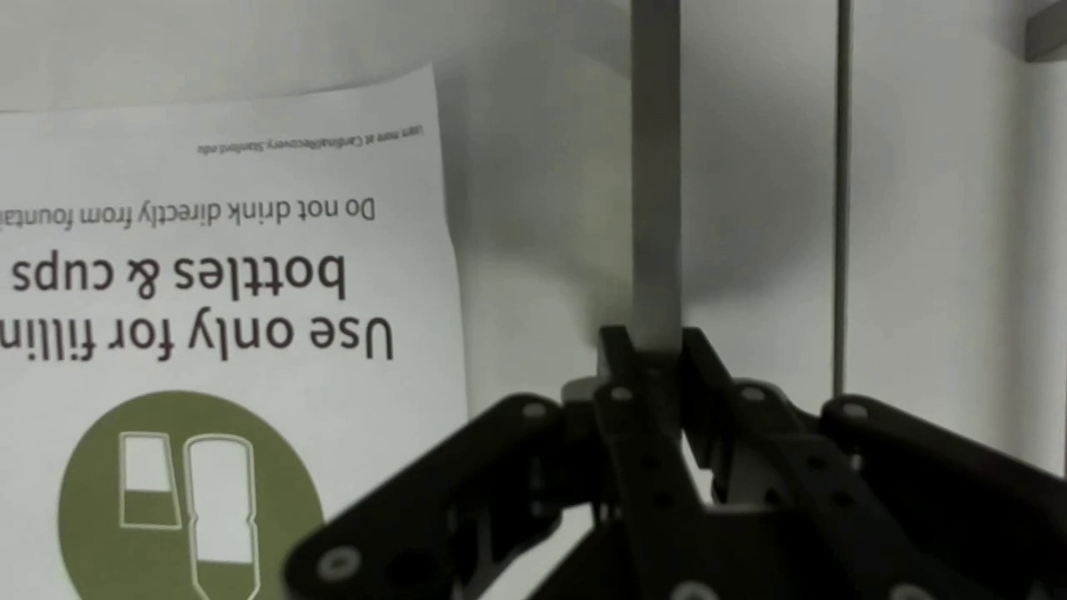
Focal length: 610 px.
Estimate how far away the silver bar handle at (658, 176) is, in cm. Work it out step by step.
True span ≈ 1.2 cm
Endpoints: (631, 176), (681, 176)
Span in pixels = 681 - 631 = 50 px
Distance = focal length × true span / span in pixels = 610 × 1.2 / 50 = 14.6 cm
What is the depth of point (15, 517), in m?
0.21
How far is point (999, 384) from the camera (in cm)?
17.8
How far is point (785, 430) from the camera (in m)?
0.11
